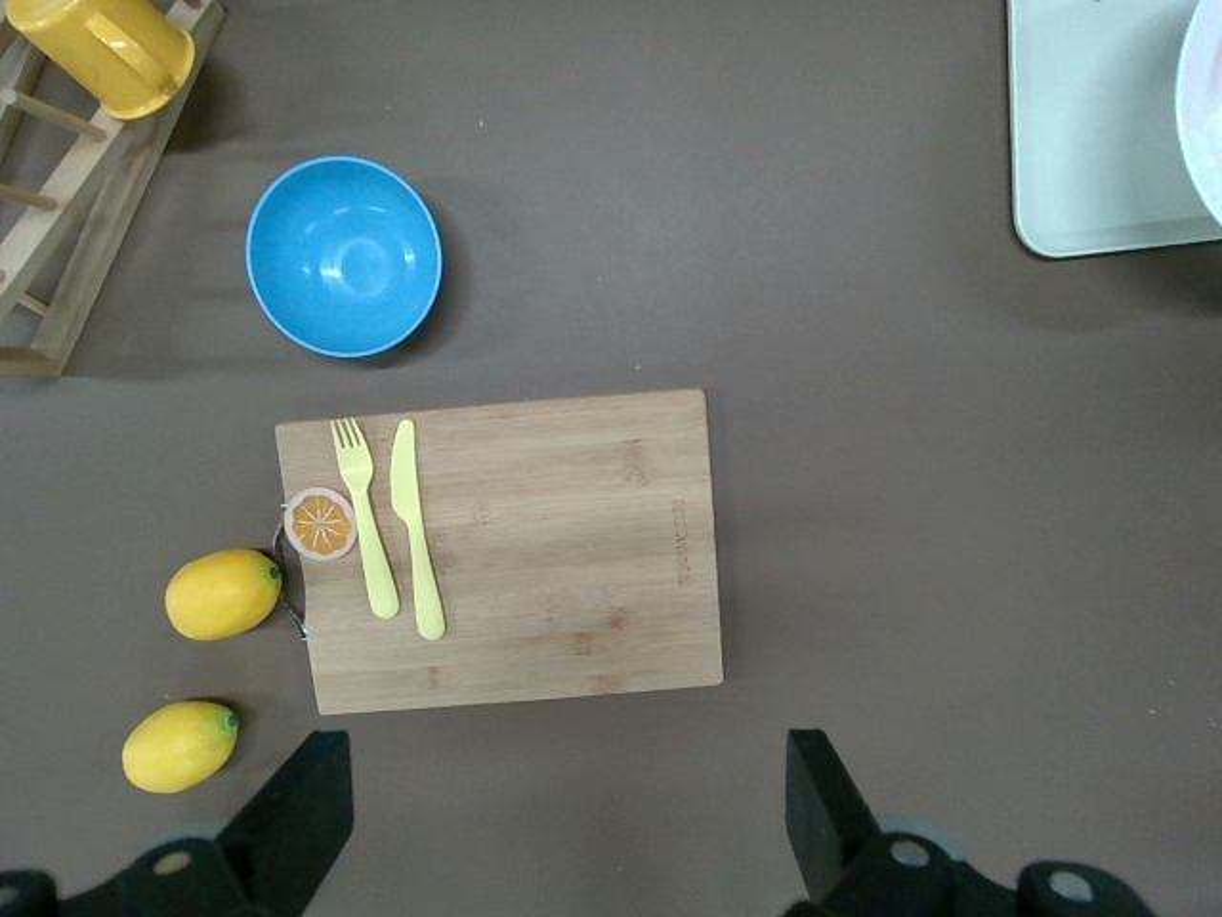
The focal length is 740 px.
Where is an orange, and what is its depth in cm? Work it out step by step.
Position in the image: (319, 520)
Endpoints: (320, 488), (320, 560)
Span in the image = 560 − 488 = 72 px
Real span ≈ 5.7 cm
Distance = focal length × real span / span in the image = 740 × 5.7 / 72 = 58.6 cm
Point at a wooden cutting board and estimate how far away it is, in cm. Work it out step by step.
Position in the image: (566, 507)
Endpoints: (302, 567), (713, 537)
Span in the image = √((713 − 302)² + (567 − 537)²) = 412 px
Real span ≈ 32.3 cm
Distance = focal length × real span / span in the image = 740 × 32.3 / 412 = 58.0 cm
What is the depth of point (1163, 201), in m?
0.558
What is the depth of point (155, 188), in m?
0.551
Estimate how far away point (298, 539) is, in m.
0.573
